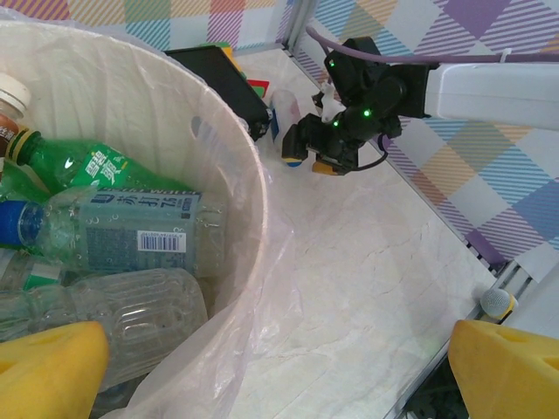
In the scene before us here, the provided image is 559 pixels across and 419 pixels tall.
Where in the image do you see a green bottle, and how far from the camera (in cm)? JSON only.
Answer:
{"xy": [88, 167], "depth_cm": 27.9}

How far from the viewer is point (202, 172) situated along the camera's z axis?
0.983ft

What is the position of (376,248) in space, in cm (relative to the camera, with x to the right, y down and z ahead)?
(17.9, 6.7, 60.6)

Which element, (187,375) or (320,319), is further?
(320,319)

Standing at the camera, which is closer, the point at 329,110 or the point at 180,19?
the point at 329,110

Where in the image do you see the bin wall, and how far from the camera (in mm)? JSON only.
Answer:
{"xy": [237, 175], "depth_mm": 246}

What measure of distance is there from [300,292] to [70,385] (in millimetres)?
442

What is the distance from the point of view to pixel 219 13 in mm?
708

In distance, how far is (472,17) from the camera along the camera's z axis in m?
0.591

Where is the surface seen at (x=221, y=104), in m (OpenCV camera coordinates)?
(-0.038, -0.077, 0.247)

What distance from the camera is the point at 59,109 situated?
0.970 ft

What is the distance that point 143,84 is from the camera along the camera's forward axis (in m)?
0.275

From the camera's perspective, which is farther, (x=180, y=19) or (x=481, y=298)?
(x=180, y=19)

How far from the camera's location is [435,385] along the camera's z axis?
1.600ft

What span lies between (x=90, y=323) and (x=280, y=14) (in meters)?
0.892

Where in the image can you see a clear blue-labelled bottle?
[132, 230]

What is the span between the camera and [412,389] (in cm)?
48.9

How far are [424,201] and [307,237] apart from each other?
29.7 cm

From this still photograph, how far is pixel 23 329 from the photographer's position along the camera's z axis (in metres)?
0.161

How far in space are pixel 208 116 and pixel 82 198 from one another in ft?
0.347
